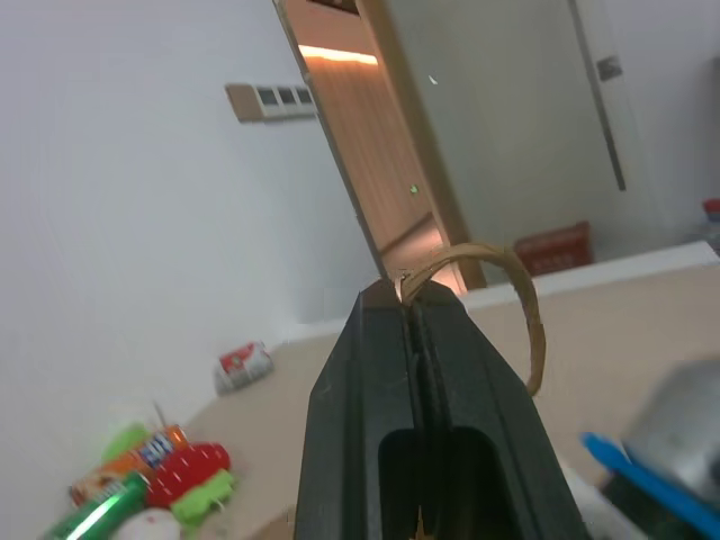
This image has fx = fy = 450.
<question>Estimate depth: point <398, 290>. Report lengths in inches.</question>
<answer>3.5 inches</answer>
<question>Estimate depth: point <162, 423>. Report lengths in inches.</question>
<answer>28.7 inches</answer>
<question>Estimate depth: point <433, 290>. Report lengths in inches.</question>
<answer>3.4 inches</answer>
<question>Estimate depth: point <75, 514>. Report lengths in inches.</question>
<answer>19.3 inches</answer>
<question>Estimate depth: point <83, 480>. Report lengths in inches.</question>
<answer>21.9 inches</answer>
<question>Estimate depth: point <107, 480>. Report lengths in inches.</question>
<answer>21.7 inches</answer>
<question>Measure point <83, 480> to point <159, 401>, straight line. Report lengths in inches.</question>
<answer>7.3 inches</answer>
